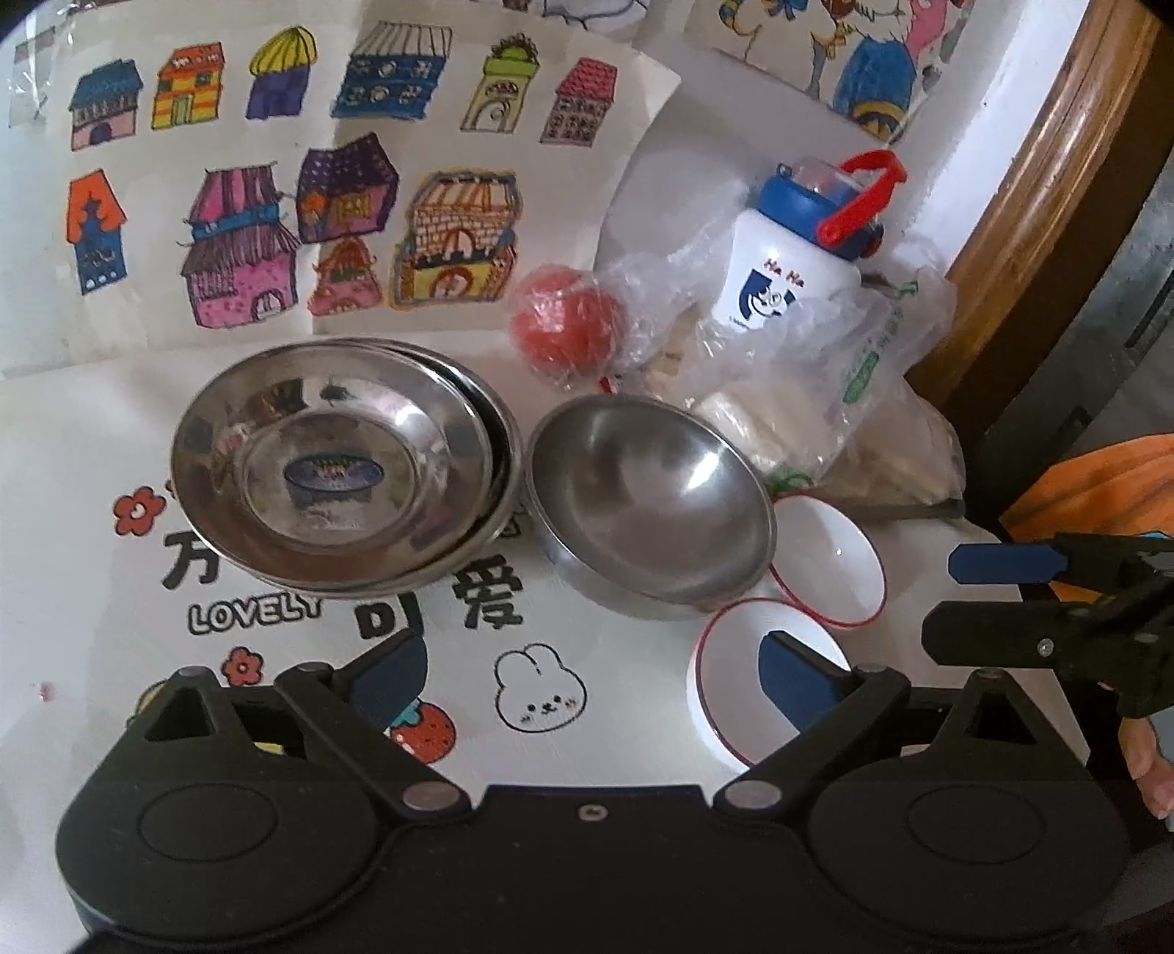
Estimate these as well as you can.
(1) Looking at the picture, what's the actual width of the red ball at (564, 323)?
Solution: 69 millimetres.
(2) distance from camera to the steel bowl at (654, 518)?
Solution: 257 millimetres.
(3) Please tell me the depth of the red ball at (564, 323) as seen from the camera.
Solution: 316 millimetres.
